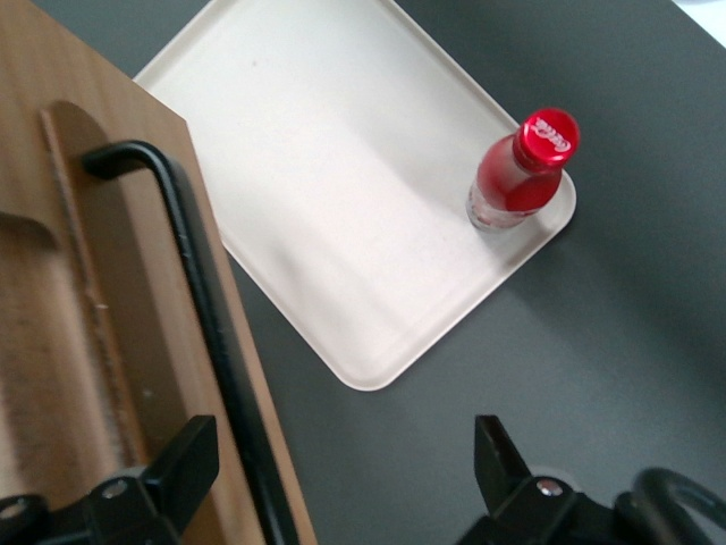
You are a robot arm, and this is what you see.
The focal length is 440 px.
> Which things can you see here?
A tray, a bottle, a panel with a handle, and gripper fingers
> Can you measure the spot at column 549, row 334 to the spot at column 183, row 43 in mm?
447 mm
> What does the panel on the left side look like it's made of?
Wood
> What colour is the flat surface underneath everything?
The surface is dark grey.
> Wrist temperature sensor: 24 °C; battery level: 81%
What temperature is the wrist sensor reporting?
The wrist sensor is reporting 24 °C.
